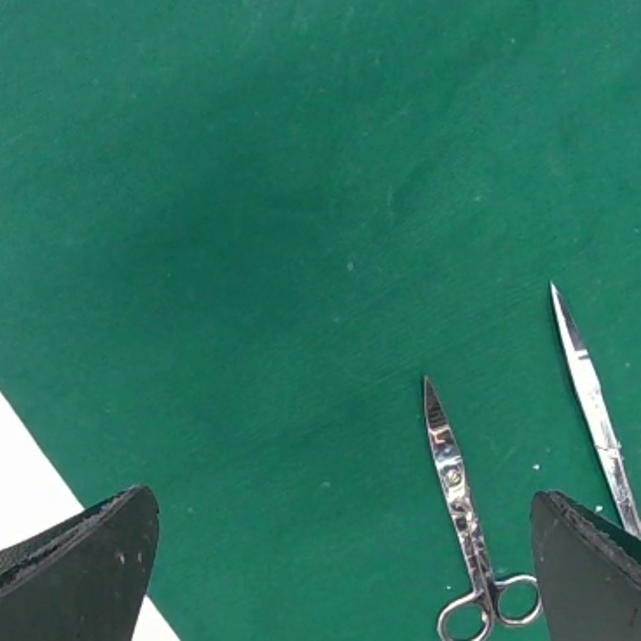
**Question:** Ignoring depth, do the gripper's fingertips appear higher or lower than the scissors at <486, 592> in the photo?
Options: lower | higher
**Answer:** higher

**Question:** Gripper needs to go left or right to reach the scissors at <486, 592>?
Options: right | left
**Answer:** right

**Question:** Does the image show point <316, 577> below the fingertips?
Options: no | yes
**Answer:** yes

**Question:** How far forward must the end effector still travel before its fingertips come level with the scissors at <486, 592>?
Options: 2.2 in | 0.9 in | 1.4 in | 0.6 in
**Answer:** 2.2 in

